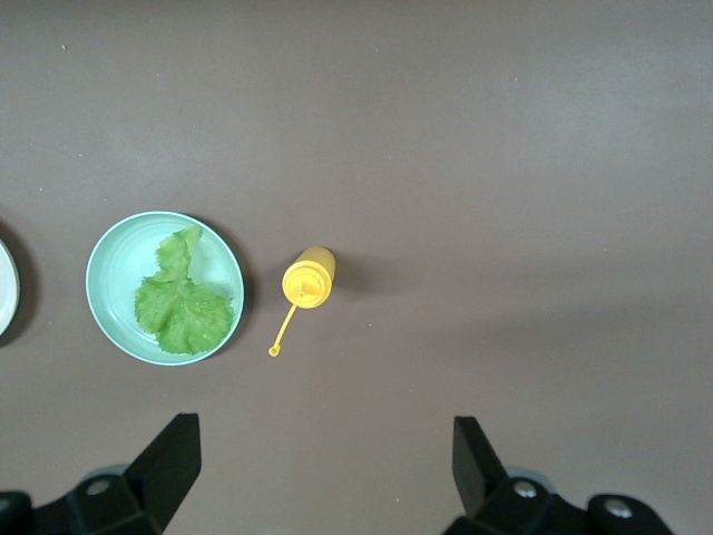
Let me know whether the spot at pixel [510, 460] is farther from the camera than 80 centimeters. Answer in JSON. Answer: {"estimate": false}
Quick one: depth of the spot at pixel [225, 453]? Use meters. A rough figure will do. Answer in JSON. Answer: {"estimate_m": 0.61}
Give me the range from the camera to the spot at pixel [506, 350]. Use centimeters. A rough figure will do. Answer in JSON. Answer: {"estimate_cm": 58}
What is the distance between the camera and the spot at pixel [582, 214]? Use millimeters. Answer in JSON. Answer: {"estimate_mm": 548}
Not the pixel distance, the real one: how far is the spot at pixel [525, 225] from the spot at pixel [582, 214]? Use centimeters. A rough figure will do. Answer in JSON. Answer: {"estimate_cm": 7}
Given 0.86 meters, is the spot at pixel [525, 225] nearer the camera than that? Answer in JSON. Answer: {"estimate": true}
